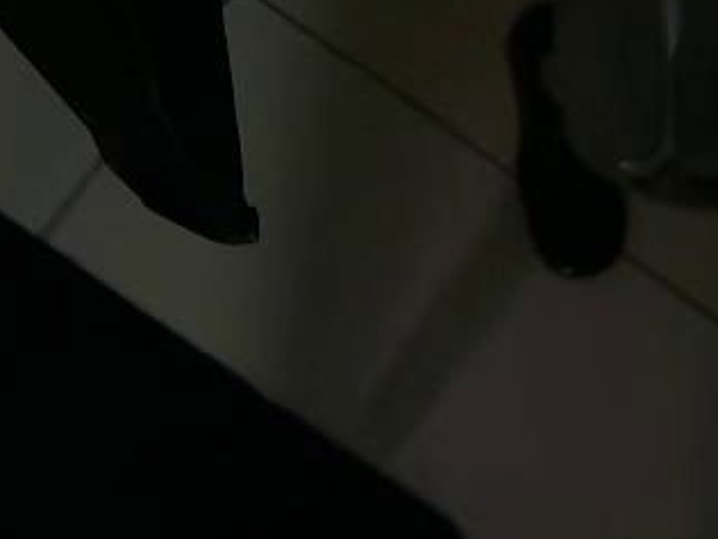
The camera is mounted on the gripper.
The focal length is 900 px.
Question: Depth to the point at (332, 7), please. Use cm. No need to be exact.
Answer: approx. 65 centimetres

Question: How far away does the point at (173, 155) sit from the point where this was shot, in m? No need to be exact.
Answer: approx. 0.09 metres

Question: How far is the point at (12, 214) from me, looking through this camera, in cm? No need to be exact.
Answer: approx. 63 centimetres

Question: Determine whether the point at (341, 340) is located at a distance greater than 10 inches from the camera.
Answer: yep

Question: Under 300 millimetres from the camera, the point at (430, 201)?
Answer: nope

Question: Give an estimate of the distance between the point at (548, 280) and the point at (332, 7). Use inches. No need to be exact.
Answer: approx. 10 inches

